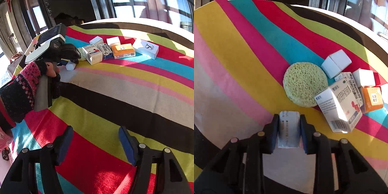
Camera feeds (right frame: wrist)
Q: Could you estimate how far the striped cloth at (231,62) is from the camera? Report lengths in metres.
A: 0.091m
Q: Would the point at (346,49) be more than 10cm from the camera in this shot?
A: yes
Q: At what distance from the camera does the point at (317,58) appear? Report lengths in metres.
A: 0.166m
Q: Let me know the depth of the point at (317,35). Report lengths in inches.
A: 6.9in
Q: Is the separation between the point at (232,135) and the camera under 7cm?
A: no
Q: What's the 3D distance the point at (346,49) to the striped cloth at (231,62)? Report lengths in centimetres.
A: 23.4cm
